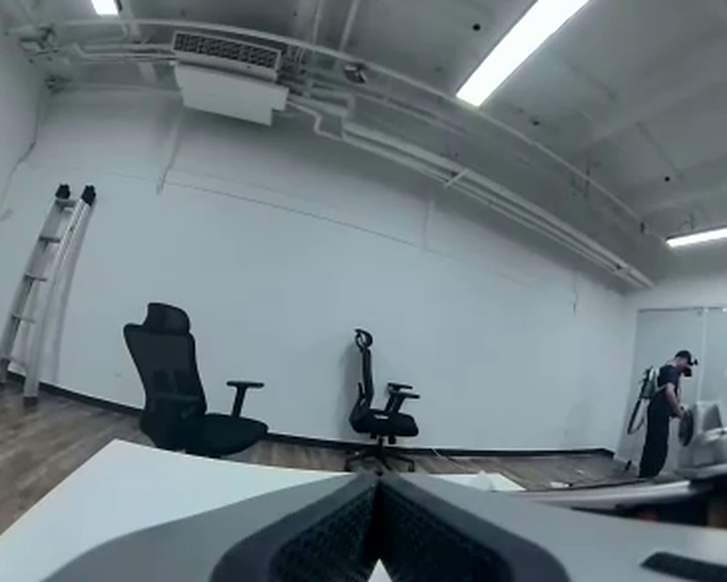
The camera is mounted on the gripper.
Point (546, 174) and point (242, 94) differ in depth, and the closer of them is point (242, 94).
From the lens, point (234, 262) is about 2.56 metres away.
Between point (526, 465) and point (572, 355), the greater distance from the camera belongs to point (572, 355).
